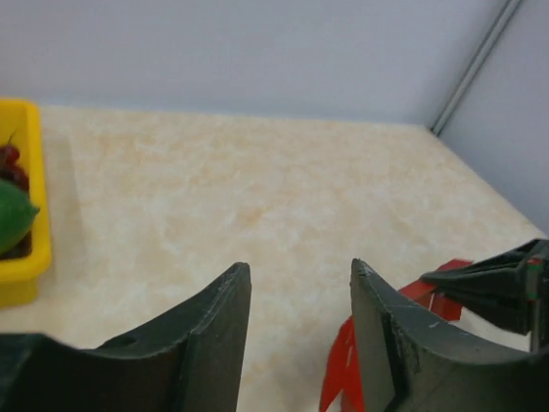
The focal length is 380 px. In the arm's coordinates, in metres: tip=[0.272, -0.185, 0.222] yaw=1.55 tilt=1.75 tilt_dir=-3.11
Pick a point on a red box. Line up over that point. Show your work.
Red box: pixel (342, 372)
Going straight down, the gripper lands: below the picture
Gap right in the picture ≈ 0.073 m
Gap up in the picture ≈ 0.042 m
Picture right, in the arm's axes = (cos(yaw), sin(yaw)) = (cos(1.55), sin(1.55)) = (0.021, 1.000)
Picture up, in the arm's axes = (-sin(yaw), cos(yaw)) = (-1.000, 0.021)
Move = gap right × picture right + gap up × picture up = 0.073 × (0.021, 1.000) + 0.042 × (-1.000, 0.021) = (-0.040, 0.074) m
Target = tip + move = (0.272, -0.185) + (-0.040, 0.074) = (0.232, -0.111) m
Distance to move = √((-0.040)² + 0.074²) = 0.084 m
Lined up before moving (within 0.02 m)? 0.084 ≥ 0.02, so no
